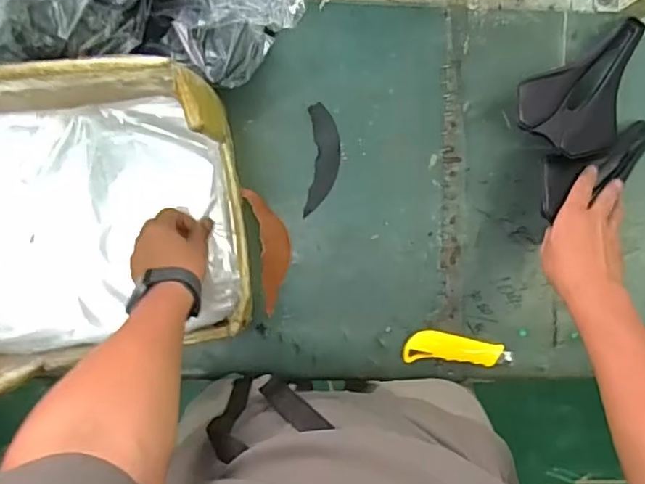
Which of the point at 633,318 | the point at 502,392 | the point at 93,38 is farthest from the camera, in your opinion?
the point at 502,392

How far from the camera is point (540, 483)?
141.3 centimetres

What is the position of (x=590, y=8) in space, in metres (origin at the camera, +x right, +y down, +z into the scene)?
(0.359, -0.313, 0.728)

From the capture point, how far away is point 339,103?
29.16 inches

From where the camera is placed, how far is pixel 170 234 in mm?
666

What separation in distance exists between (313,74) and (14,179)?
1.267ft

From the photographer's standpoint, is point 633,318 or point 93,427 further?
point 633,318

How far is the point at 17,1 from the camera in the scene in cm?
58.6

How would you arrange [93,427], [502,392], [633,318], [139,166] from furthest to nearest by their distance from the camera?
[502,392]
[139,166]
[633,318]
[93,427]

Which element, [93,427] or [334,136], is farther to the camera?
[334,136]

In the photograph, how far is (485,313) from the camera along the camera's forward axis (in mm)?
751

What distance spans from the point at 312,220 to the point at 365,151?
11.4cm

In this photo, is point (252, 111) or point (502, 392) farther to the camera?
point (502, 392)

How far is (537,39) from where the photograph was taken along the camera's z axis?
733 millimetres

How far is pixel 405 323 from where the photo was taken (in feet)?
2.473

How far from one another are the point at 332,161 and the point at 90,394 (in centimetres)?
43.7

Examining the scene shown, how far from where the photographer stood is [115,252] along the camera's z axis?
0.730 meters

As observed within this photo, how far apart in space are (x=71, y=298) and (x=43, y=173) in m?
0.157

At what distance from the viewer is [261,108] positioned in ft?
2.431

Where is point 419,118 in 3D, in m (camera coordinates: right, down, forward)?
(0.129, -0.163, 0.740)

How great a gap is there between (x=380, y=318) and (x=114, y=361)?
0.393m

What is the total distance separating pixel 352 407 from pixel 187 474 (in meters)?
0.172

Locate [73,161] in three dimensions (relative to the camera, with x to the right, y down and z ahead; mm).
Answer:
(-302, -99, 724)
